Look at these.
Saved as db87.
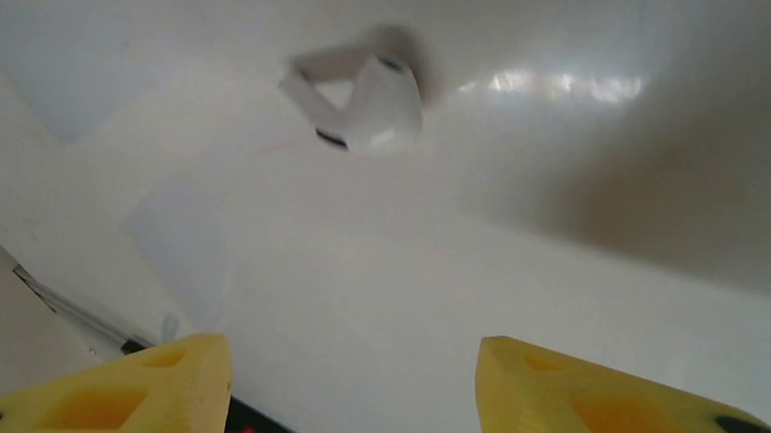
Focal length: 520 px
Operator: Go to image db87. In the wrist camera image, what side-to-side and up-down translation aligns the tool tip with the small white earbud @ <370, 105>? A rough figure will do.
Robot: 2 mm right; 44 mm up
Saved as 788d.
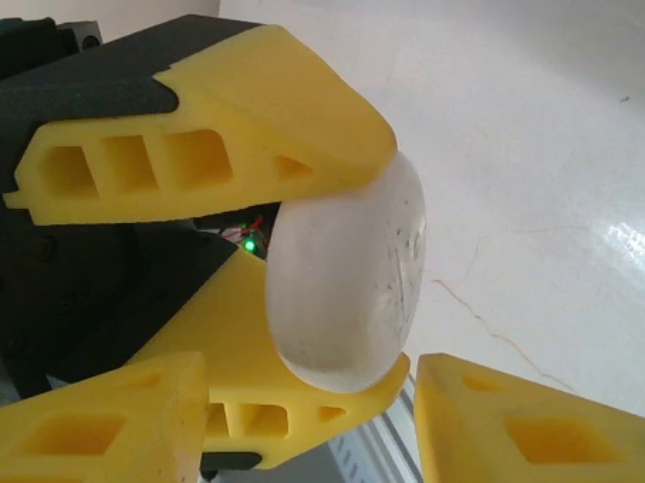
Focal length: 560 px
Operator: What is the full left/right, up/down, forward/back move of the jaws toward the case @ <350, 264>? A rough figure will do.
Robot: 6 mm right; 18 mm up; 7 mm forward
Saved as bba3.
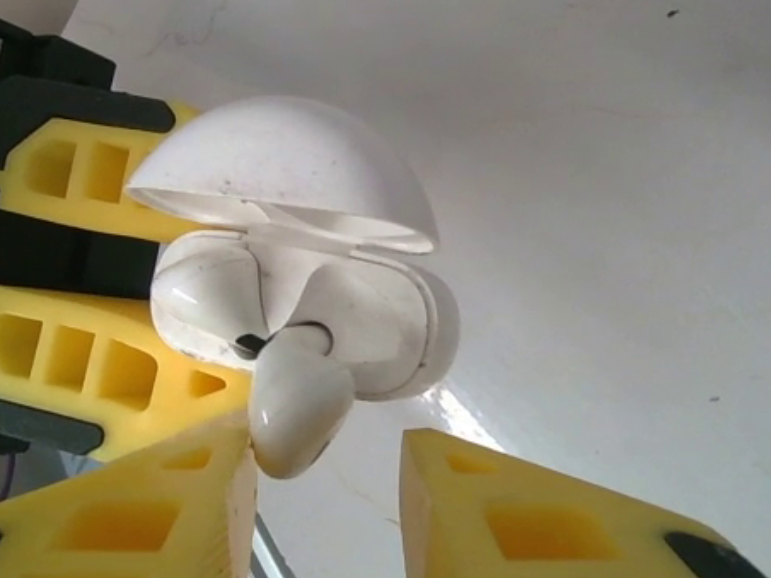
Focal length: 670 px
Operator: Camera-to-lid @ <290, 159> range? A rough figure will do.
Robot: roughly 85 mm
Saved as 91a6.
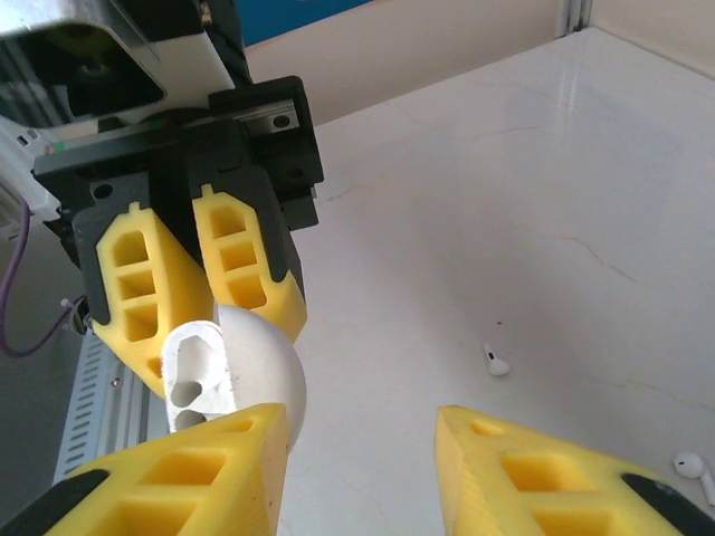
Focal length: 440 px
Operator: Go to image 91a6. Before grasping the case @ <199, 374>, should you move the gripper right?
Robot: nope
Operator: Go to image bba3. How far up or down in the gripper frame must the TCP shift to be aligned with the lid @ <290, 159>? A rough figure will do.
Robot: 41 mm up
